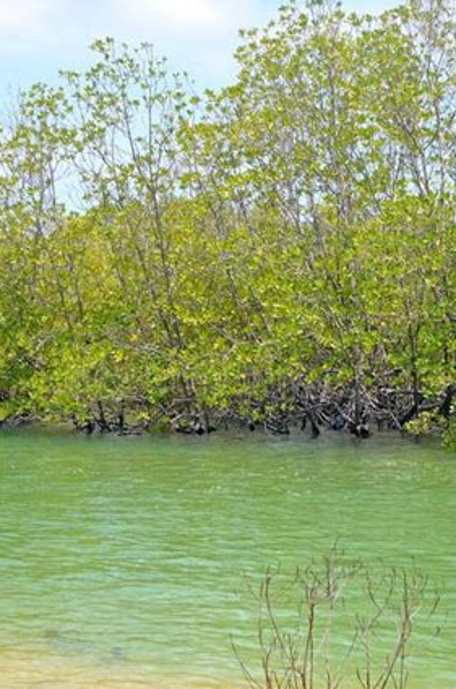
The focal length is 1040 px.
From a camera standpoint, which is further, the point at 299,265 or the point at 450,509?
the point at 299,265

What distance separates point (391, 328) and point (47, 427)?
1508 centimetres

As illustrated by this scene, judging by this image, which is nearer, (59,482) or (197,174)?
(59,482)

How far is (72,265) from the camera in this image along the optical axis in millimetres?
34541

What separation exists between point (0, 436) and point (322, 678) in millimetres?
26932

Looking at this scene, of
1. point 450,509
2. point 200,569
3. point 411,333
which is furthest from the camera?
point 411,333

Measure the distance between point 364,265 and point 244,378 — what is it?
5296 mm

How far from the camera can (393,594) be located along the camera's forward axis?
432 inches

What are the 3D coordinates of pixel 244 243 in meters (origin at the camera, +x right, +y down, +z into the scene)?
(0.47, -2.91, 30.10)

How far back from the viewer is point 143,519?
1614 centimetres

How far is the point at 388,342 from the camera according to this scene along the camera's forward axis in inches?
1127

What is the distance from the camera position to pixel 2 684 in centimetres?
780

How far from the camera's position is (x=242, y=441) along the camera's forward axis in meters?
30.3

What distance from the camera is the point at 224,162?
2970 cm

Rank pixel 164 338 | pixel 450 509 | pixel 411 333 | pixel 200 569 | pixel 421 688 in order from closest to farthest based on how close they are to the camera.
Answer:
pixel 421 688 < pixel 200 569 < pixel 450 509 < pixel 411 333 < pixel 164 338

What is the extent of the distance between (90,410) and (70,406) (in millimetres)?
1520

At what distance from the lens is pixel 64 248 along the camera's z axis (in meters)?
34.1

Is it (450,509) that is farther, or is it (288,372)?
(288,372)

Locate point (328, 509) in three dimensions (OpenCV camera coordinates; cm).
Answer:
(163, 268, 1676)

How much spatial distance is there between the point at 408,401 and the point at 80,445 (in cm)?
969

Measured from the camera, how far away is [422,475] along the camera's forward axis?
2094cm

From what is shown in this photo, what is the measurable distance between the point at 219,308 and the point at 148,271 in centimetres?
255

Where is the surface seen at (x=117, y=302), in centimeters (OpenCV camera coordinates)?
(-354, -135, 3329)
